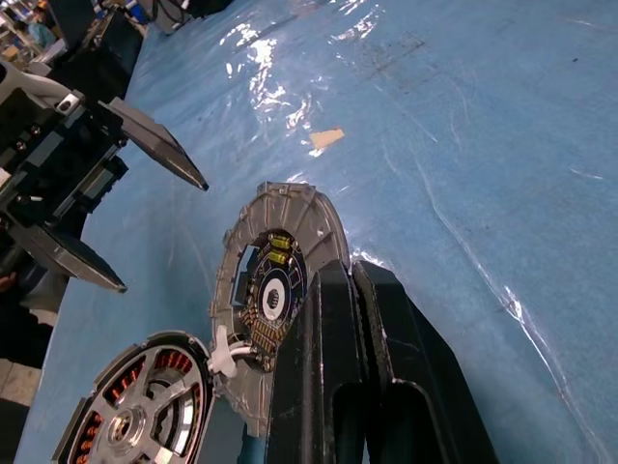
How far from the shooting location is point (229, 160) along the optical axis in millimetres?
366

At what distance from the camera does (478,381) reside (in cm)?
15.4

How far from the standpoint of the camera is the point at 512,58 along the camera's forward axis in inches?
10.33

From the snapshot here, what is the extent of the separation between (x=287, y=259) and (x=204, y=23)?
0.79 meters

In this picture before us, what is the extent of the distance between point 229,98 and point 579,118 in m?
0.36

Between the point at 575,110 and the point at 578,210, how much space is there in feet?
0.23

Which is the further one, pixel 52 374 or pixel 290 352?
pixel 52 374

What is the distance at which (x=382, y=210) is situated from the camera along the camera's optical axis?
23.3 cm

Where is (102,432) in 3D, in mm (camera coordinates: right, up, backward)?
(-89, -87, -170)

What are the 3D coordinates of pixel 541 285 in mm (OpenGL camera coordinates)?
(103, -21, -165)

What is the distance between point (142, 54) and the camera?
88.4 cm

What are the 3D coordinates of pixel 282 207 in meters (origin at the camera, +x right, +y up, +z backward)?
(-0.008, 0.011, -0.139)

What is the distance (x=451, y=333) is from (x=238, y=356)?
0.09m

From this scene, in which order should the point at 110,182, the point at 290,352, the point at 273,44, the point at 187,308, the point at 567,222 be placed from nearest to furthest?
the point at 290,352, the point at 567,222, the point at 110,182, the point at 187,308, the point at 273,44

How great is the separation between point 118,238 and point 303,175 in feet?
0.69

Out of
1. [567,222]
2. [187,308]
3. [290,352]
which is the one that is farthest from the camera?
[187,308]

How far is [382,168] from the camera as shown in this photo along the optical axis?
0.26m

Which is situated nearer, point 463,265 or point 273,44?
point 463,265

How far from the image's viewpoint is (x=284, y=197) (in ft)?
0.46

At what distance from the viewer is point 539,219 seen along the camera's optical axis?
0.18 metres

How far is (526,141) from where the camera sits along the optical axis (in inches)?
8.43

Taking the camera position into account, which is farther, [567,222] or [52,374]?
[52,374]

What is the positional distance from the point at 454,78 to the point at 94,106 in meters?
0.24
